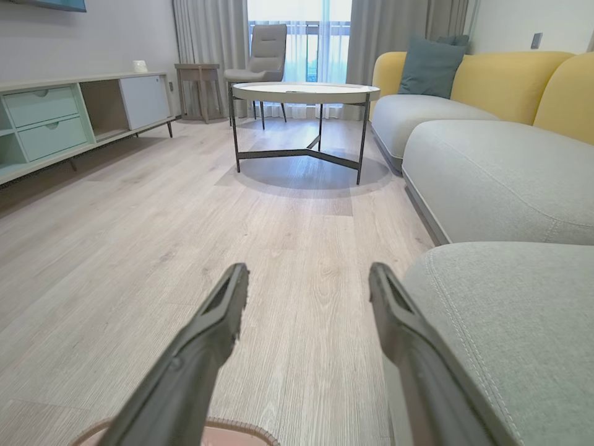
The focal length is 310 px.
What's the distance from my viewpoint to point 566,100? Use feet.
4 feet

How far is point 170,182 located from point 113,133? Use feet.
2 feet

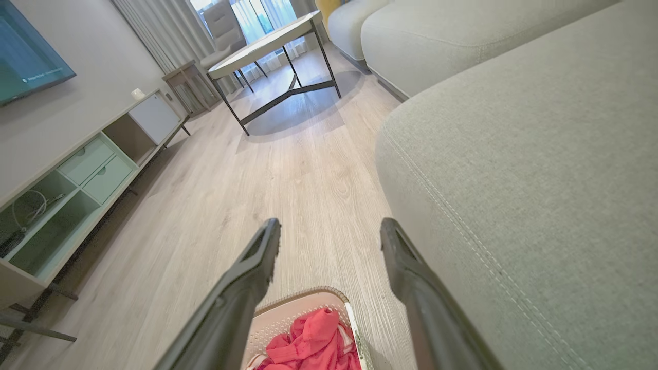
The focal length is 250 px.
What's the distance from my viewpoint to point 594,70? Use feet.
1 foot

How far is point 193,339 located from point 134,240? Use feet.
5 feet

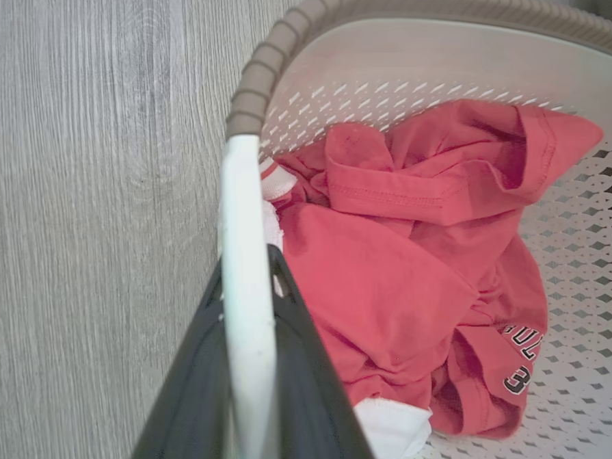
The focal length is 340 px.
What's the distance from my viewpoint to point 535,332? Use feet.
1 foot

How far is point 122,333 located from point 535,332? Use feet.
1 foot

